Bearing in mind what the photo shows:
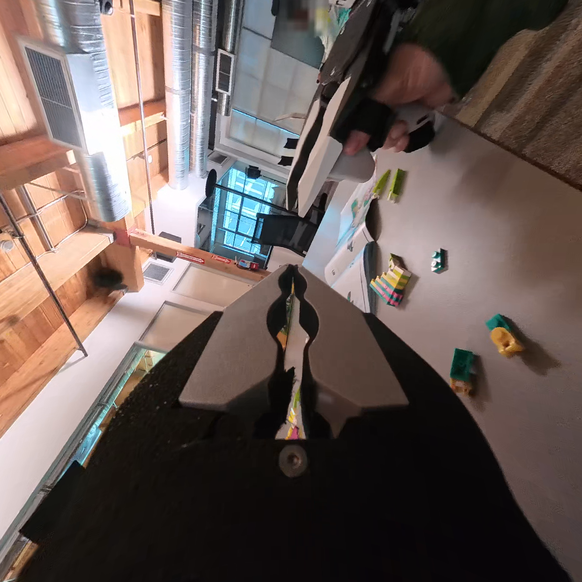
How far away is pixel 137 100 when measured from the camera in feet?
12.777

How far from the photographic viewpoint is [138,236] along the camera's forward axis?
3.740 metres

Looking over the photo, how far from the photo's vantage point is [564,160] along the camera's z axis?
0.775 meters

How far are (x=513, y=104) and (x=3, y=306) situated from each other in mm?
4308

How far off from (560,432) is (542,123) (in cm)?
133.3

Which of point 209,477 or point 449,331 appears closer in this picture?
point 209,477

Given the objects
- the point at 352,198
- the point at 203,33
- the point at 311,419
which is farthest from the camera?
the point at 203,33

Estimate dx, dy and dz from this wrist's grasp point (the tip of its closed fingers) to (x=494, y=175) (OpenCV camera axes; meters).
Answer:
(0.127, -0.057, 0.000)

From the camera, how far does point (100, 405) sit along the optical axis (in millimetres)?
3356

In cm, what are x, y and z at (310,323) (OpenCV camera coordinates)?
(0.8, 1.3, 10.0)

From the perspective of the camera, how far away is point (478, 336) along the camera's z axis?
13.0 cm

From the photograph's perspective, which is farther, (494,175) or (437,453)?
(494,175)

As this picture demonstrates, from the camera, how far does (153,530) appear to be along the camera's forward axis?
41 mm

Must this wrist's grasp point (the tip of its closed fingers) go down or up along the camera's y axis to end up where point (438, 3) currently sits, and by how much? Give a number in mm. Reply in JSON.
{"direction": "up", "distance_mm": 179}

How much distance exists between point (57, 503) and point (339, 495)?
1759 mm

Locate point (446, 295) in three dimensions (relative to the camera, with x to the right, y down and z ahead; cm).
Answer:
(10.2, 0.3, 16.1)

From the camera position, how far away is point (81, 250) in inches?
128.32

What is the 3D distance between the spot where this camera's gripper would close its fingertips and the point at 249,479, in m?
0.117

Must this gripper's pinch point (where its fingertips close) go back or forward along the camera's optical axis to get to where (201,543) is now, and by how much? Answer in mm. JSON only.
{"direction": "back", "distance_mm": 113}

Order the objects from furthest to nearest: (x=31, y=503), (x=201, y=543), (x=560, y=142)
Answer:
(x=31, y=503) → (x=560, y=142) → (x=201, y=543)

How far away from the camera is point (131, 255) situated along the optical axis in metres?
4.000

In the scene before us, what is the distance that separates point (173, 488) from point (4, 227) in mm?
3899

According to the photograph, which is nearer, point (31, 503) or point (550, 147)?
point (550, 147)

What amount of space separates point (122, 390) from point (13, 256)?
2206 millimetres

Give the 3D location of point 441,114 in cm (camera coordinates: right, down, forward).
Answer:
(14.6, -17.1, 23.6)

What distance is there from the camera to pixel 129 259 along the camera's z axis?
407.6 centimetres

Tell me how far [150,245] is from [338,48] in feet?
13.992
